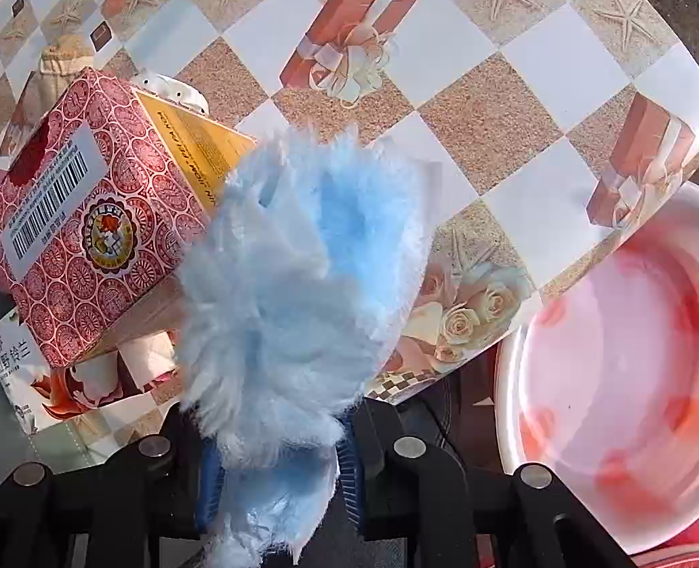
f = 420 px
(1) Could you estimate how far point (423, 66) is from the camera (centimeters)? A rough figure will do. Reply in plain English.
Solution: Seen from the camera, point (423, 66) lies at a depth of 22 centimeters.
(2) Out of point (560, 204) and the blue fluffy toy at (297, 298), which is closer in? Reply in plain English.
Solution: Measured from the camera, the closer of point (560, 204) and the blue fluffy toy at (297, 298) is the blue fluffy toy at (297, 298).
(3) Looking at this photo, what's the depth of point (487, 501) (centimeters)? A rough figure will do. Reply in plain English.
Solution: Relative to the camera, point (487, 501) sits at a depth of 7 centimeters.
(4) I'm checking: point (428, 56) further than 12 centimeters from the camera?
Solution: Yep
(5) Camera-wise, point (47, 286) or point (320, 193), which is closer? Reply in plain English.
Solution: Between point (47, 286) and point (320, 193), the one more in the foreground is point (320, 193).
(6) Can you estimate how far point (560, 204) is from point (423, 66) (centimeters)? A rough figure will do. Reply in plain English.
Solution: From point (423, 66) to point (560, 204) it is 11 centimeters.
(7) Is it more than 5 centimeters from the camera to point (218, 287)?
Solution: Yep
